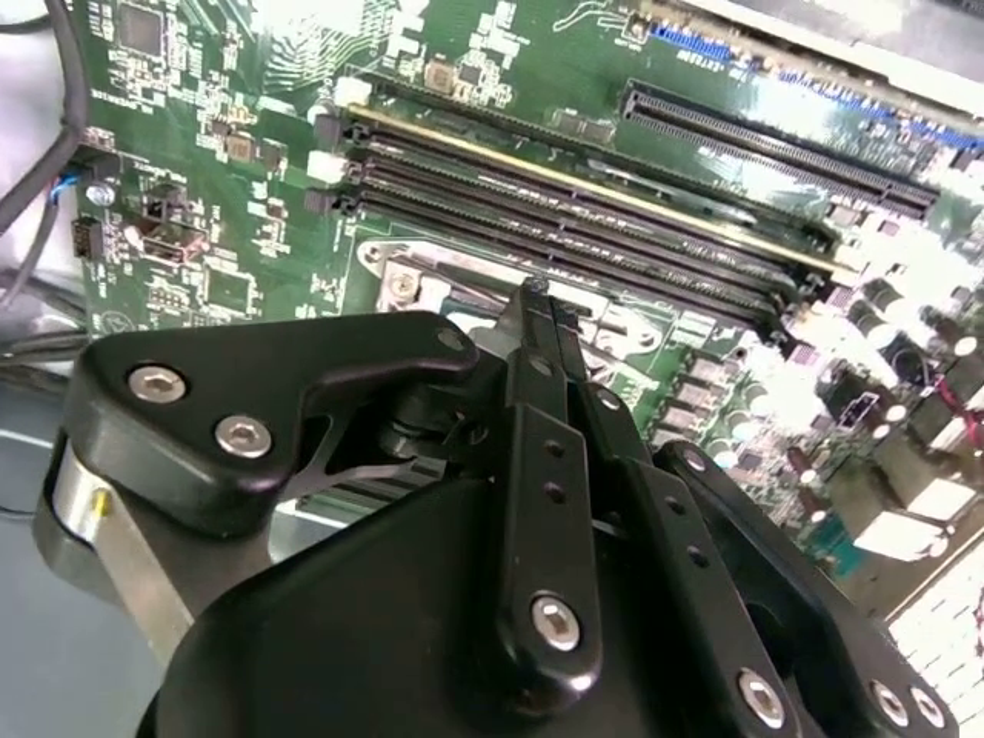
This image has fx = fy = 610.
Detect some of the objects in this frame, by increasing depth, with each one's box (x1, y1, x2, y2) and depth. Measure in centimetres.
green motherboard: [72, 0, 984, 573], 16.1 cm
black cable: [0, 0, 91, 235], 16.3 cm
black cable: [0, 198, 58, 312], 16.6 cm
black cable: [0, 269, 88, 326], 23.0 cm
black cable: [0, 329, 89, 358], 23.6 cm
black cable: [0, 344, 85, 369], 23.9 cm
black cable: [0, 366, 68, 397], 25.3 cm

